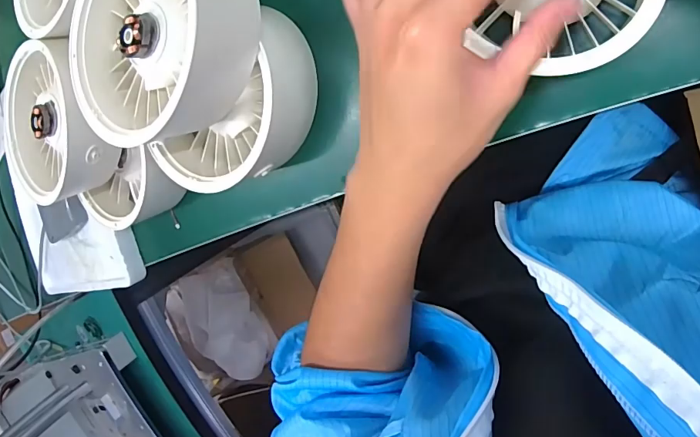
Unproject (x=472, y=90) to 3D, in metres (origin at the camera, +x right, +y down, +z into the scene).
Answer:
(0.056, -0.061, 0.213)

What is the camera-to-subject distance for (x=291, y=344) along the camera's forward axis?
41.1 cm

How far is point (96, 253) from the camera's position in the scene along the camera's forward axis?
522 mm

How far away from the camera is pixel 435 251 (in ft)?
1.622

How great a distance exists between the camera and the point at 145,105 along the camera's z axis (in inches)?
12.15

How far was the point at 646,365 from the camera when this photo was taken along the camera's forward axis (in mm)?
165

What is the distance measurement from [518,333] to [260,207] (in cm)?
24.3

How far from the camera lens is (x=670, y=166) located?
0.364 metres

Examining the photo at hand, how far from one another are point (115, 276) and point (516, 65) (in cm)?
49.2

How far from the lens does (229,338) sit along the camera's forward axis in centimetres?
102.3

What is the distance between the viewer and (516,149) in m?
0.459

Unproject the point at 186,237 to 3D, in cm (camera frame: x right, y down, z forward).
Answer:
(-17.1, 2.0, 47.1)

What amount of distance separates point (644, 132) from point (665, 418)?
315 millimetres

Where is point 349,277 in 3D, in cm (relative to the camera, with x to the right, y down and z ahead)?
(-0.1, 3.7, 30.0)

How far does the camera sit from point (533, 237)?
30.3 cm

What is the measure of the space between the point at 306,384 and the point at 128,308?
0.355m
